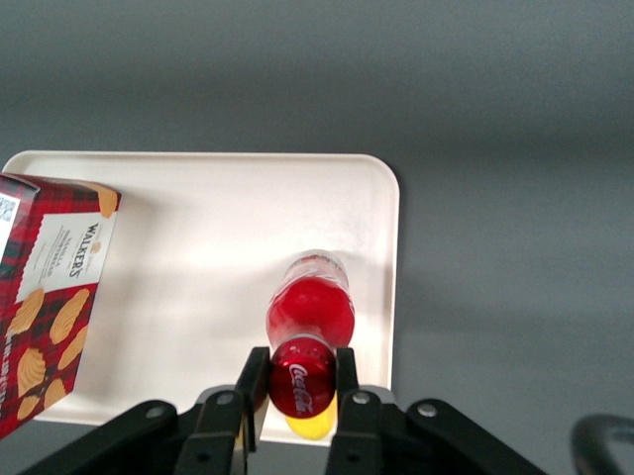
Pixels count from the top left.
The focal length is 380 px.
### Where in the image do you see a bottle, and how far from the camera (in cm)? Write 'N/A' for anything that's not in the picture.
[308, 315], 17.7 cm

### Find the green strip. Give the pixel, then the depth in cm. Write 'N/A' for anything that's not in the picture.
N/A

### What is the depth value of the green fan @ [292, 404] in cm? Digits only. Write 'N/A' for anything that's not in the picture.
N/A

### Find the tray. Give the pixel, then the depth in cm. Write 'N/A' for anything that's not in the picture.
[198, 246], 35.9 cm

